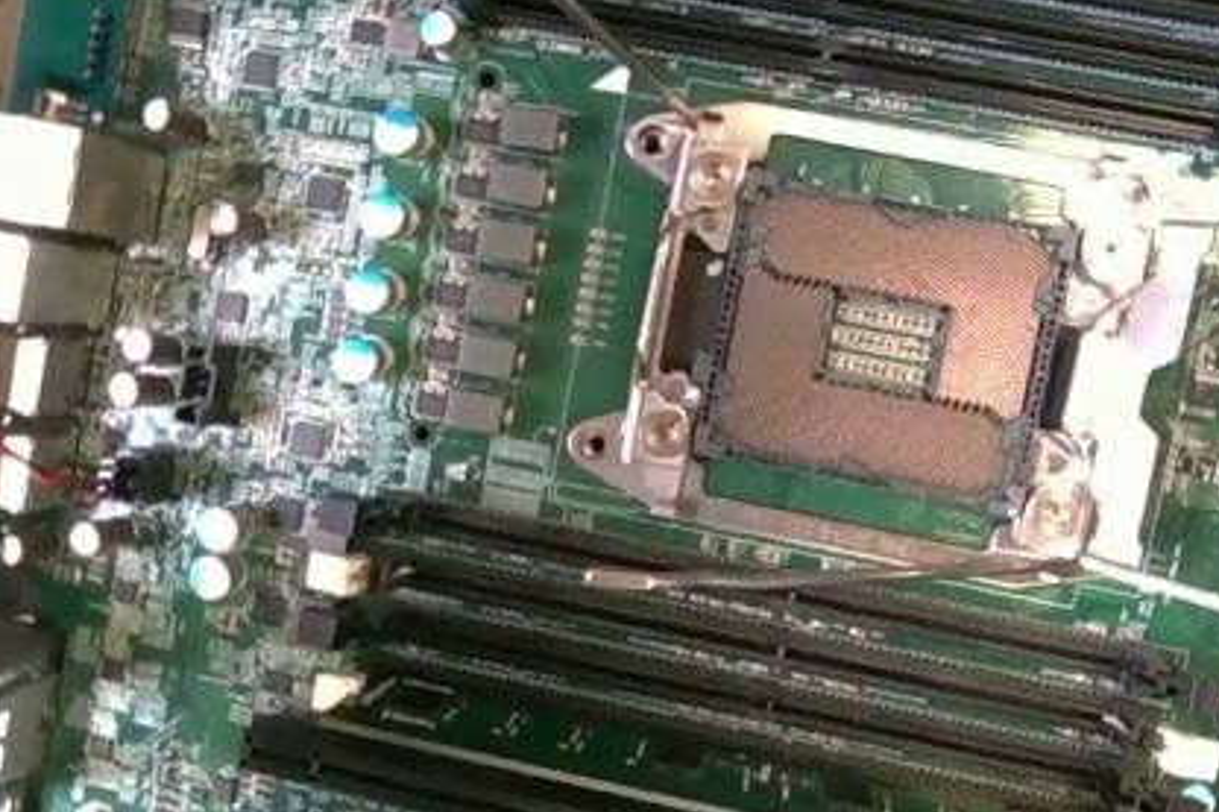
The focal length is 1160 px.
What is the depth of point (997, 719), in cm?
20.7
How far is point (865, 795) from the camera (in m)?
0.20
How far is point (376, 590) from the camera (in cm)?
20.7
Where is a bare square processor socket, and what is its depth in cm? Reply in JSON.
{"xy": [871, 338], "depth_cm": 20.8}
